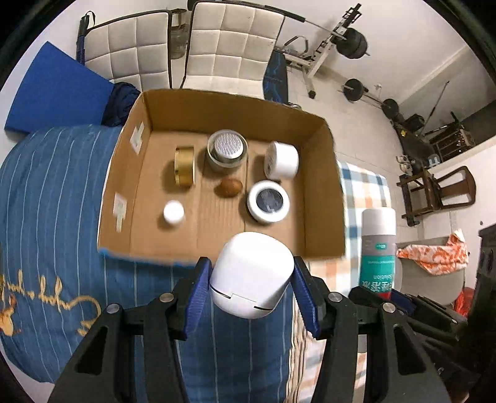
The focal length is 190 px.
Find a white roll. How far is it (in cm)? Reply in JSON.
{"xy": [282, 159], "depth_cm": 29.6}
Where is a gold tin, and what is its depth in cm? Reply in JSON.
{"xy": [184, 165], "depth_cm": 25.5}
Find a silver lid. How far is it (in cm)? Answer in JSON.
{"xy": [227, 150], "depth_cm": 28.9}
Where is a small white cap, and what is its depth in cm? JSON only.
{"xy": [174, 212], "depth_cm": 25.5}
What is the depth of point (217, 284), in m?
0.10
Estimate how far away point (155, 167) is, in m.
0.30
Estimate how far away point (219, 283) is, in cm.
9.9
